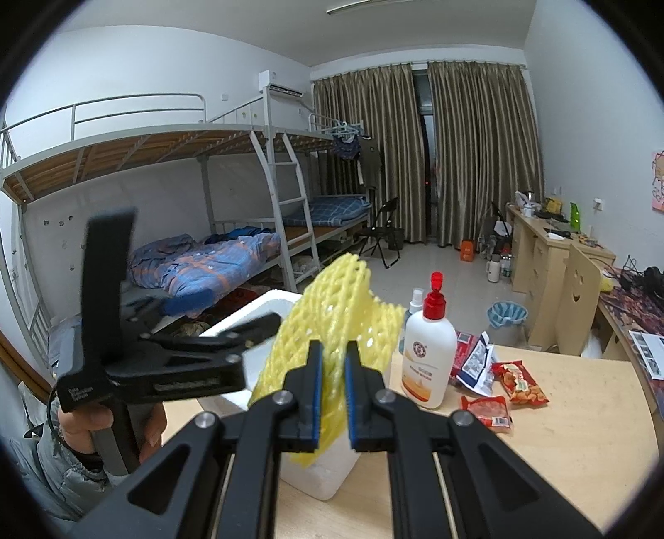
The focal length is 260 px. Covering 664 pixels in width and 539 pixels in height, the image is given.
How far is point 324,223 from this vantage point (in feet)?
9.453

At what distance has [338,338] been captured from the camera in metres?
0.116

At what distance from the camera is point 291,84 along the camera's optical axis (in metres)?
2.804

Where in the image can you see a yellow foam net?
(332, 319)

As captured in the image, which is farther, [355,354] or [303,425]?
[355,354]

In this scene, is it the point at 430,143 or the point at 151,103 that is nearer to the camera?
the point at 151,103

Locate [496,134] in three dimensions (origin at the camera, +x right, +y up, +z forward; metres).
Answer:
(2.048, 1.848, 2.280)

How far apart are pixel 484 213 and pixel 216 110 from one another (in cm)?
336.9

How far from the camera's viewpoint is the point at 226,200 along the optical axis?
2.438m

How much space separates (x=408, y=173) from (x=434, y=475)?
3.552 meters

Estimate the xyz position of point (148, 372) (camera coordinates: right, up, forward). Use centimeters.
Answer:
(-9.1, -4.4, 9.5)

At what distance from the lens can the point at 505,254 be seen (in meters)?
2.173

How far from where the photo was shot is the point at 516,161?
2275mm

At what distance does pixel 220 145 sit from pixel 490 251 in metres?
2.926

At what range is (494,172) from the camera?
2511 mm

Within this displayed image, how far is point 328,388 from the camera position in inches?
4.26

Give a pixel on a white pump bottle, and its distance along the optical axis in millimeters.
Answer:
(428,361), 277 millimeters

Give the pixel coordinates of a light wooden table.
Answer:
[581,419]

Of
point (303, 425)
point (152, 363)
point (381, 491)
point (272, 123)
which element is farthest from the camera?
point (272, 123)

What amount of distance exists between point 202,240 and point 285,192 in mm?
1403
